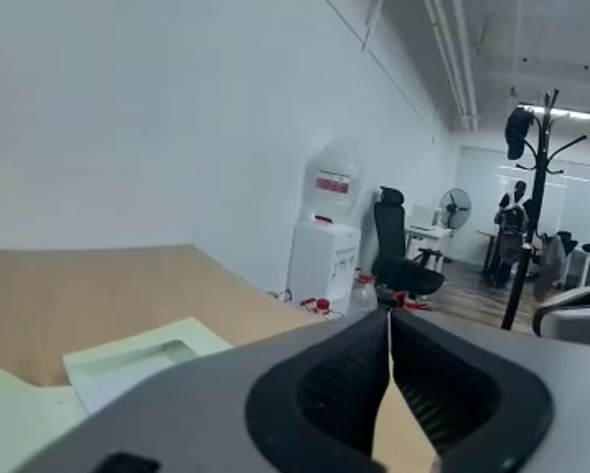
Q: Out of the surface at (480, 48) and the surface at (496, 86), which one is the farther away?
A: surface at (496, 86)
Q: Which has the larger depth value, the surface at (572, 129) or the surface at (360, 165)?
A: surface at (572, 129)
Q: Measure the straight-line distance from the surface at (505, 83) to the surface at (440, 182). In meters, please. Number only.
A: 2.38
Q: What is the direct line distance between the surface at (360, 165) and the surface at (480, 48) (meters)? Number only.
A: 3.17
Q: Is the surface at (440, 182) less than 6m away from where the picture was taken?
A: Yep.
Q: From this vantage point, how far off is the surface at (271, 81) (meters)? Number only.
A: 1.06
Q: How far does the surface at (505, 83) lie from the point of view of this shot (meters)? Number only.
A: 2.85
